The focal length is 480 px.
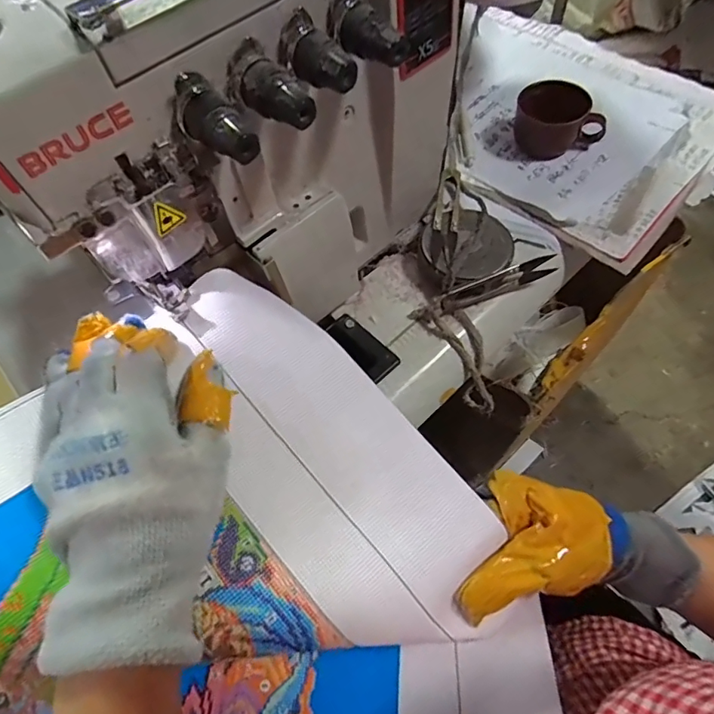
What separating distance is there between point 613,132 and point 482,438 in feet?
2.116

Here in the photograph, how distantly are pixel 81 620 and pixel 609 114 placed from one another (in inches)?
22.51

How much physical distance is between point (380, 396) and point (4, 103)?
21.4cm

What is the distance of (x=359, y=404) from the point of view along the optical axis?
0.276 meters

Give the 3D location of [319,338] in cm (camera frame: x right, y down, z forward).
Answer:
(-2.2, -1.1, 28.4)

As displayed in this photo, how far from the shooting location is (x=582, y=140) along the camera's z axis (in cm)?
46.5

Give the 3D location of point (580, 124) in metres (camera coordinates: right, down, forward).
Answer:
(0.212, -0.221, 0.453)

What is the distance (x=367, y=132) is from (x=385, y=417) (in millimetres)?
195

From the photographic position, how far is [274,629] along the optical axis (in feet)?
0.762

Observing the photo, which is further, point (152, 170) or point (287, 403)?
point (287, 403)

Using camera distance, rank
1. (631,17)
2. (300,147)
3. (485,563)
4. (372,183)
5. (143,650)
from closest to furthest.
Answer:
1. (143,650)
2. (485,563)
3. (300,147)
4. (372,183)
5. (631,17)

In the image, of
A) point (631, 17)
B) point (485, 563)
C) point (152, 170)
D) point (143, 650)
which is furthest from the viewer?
point (631, 17)

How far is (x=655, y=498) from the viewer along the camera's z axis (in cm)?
101.4

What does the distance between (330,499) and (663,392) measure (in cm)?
112.5

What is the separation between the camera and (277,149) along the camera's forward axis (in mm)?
283

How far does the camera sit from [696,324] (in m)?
1.212

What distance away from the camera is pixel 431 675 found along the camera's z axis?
0.319 meters

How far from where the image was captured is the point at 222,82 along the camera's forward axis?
23.4 cm

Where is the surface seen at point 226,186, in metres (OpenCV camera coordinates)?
(-0.072, -0.094, 0.264)

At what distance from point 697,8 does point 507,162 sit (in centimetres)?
227.2

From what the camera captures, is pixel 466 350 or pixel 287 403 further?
pixel 466 350

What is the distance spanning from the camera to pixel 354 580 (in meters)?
0.244

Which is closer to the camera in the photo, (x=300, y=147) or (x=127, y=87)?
(x=127, y=87)
